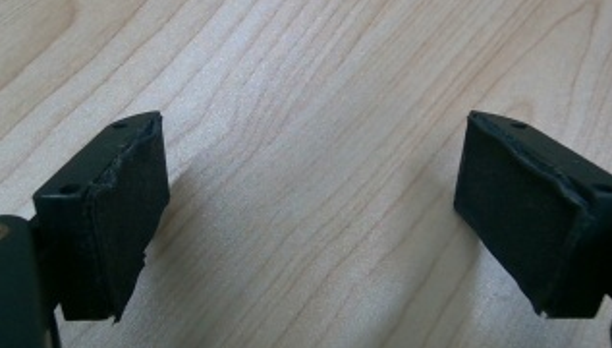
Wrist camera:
<question>Depth of the point at (226, 0) minus depth of the point at (437, 314)?</question>
<answer>The point at (226, 0) is 3.0 cm farther back.</answer>
<question>how far away is the point at (460, 236) from the camera in this shot</question>
<answer>Roughly 10.3 cm.</answer>
<question>For my depth test, please say which of the point at (441, 289) and the point at (348, 45) is the farther object.</question>
<answer>The point at (348, 45) is farther.</answer>
<question>Estimate, in the real 3D scene, the distance from the point at (441, 289) to the point at (437, 314).</question>
<answer>I'd say 0.6 cm.</answer>
